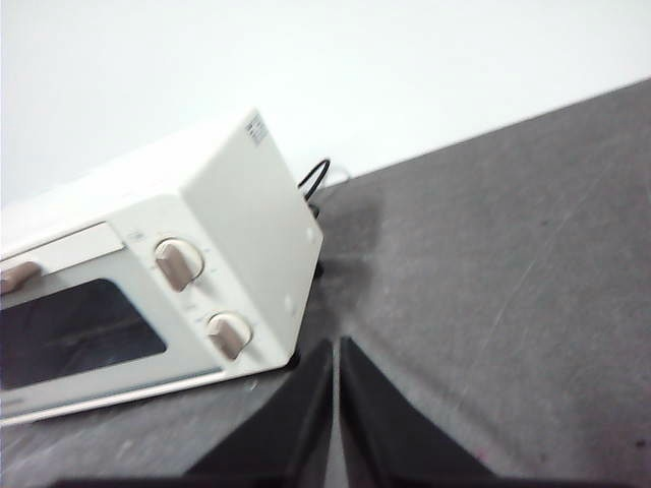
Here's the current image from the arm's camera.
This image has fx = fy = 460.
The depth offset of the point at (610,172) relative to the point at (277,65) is -19.4 centimeters.
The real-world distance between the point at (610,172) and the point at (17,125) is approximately 89.3 centimeters.
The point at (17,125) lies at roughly 78.6 centimeters from the camera.
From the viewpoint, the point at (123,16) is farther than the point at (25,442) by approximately 17.7 centimeters.
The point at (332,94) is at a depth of 68.8 centimeters.
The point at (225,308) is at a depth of 35.9 centimeters.
